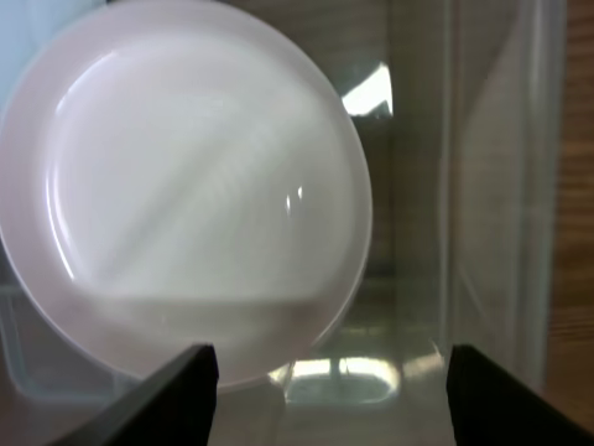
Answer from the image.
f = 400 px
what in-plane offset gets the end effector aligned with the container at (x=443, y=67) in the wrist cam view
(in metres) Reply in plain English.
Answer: Translate 0.059 m right and 0.058 m up.
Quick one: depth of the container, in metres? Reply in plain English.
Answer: About 0.203 m from the camera.
